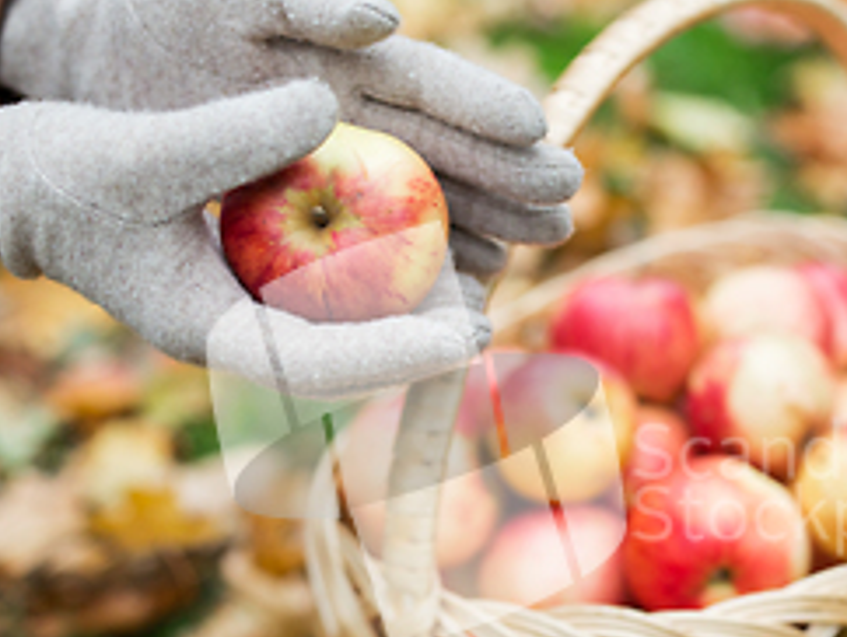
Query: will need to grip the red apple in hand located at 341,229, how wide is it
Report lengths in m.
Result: 0.073
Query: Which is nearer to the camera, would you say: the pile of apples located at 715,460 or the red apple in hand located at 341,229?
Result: red apple in hand
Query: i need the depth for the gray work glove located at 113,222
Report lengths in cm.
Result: 46.7
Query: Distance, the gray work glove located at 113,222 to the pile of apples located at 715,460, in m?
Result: 0.279
